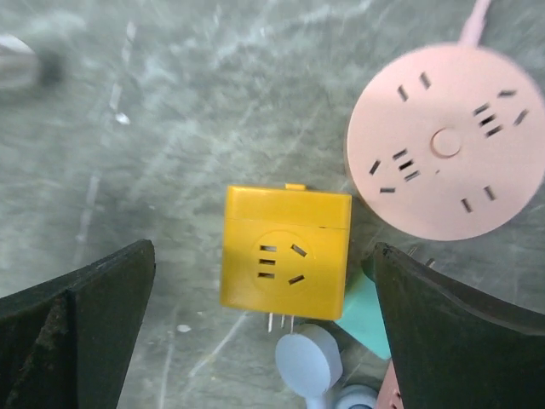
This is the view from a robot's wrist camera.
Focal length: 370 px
Query: Which has the larger depth value, the point at (381, 343) or the point at (202, 390)? Tell me briefly.
Result: The point at (202, 390) is the farther one.
Query: Which is farther from the spot the photo was taken from, the point at (438, 277) or the point at (79, 157)? Tell me briefly.
Result: The point at (79, 157) is farther.
Query: Quick one: depth of the point at (366, 364), in inches? Tell me briefly.
Result: About 8.9 inches.
Query: Judge whether the point at (158, 343) lies more than 20 inches away from the camera. Answer yes or no.
Result: No
Query: what depth is the point at (340, 161) at
Give it in inches. Tell me briefly.
Result: It's roughly 8.8 inches from the lens.
Query: What is the Euclidean distance between the point at (202, 390) and the point at (366, 364), in inches? Tell me briefly.
Result: ~4.3 inches
Query: What's the spatial distance between the point at (340, 161) and the point at (79, 157), in inches? Tell me briefly.
Result: roughly 6.8 inches
